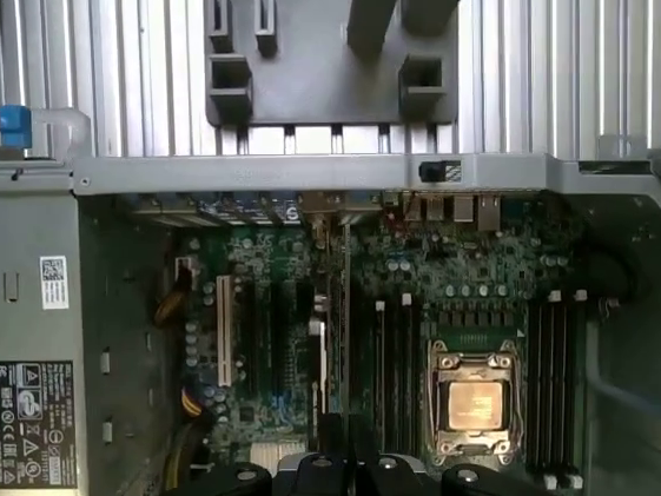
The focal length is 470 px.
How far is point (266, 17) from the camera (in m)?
0.359
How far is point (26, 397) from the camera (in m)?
0.225
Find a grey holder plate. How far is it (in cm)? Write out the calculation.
Position in the image: (314, 80)
Edge pixels: (206, 61), (456, 61)
Apparent span = 456 - 206 = 250 px
Physical span ≈ 20.0 cm
Distance = focal length * physical span / apparent span = 470 * 20.0 / 250 = 37.6 cm
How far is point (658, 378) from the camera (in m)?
0.297
